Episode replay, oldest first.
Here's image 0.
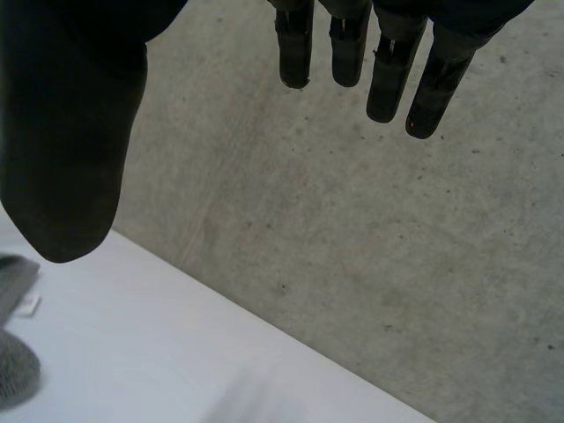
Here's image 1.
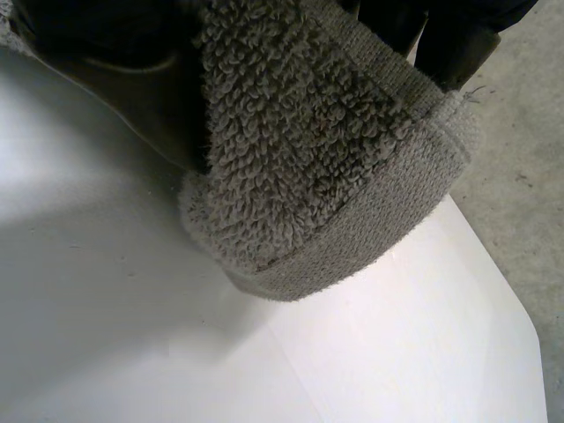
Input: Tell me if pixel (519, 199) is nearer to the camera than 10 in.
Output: No
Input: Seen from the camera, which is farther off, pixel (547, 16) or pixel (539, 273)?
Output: pixel (539, 273)
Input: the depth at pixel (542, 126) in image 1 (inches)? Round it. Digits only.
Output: 21
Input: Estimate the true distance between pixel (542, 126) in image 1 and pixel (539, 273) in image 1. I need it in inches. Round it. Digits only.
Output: 10
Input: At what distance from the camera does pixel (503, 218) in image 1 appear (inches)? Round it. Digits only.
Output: 23
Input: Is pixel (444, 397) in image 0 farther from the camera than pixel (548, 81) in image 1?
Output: Yes
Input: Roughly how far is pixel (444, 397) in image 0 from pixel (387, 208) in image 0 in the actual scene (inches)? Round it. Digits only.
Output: 14
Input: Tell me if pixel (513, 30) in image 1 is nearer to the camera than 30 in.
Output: Yes
